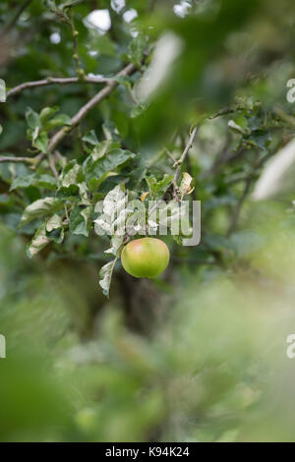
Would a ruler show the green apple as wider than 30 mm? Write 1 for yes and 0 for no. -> 1
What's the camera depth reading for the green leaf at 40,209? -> 942 mm.
